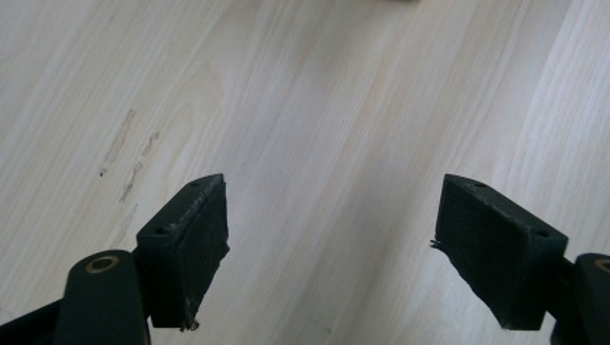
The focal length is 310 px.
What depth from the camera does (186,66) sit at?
21.5cm

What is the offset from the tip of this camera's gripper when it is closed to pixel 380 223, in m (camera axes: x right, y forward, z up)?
(0.033, 0.062, -0.021)

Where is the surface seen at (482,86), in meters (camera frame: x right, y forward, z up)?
(0.101, 0.176, 0.049)

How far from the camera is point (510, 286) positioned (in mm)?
72

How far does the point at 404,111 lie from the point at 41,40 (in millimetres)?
282

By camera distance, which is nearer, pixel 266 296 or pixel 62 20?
pixel 266 296

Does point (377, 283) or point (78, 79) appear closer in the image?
point (377, 283)

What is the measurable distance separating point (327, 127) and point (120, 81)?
156 millimetres

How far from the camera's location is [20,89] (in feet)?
0.79

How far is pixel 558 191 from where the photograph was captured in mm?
160

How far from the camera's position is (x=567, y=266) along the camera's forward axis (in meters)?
0.07

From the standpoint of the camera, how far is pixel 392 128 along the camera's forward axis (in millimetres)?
182

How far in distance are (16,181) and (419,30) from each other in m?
0.30

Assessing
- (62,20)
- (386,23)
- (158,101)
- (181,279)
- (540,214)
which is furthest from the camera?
(62,20)

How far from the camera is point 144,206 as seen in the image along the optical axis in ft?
0.67

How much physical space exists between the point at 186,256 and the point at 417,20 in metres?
0.19

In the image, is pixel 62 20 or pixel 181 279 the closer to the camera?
pixel 181 279

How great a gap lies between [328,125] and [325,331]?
4.62 inches

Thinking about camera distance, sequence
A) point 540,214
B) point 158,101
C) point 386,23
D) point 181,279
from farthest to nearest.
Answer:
point 158,101
point 386,23
point 540,214
point 181,279

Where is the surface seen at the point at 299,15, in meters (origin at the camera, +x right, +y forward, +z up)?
(-0.003, 0.204, 0.104)

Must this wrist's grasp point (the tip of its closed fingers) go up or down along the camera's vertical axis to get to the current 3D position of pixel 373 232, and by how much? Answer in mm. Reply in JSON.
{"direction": "down", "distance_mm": 26}

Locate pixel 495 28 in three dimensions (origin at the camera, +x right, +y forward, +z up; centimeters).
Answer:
(11.0, 18.0, 8.4)

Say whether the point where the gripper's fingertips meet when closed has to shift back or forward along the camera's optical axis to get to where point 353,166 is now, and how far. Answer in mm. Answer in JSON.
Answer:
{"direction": "forward", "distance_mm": 69}

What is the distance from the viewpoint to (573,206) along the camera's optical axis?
0.16 metres

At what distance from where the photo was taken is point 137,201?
20.6 cm

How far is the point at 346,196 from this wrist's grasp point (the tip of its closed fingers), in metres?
0.07

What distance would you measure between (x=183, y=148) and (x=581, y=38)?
0.24 m
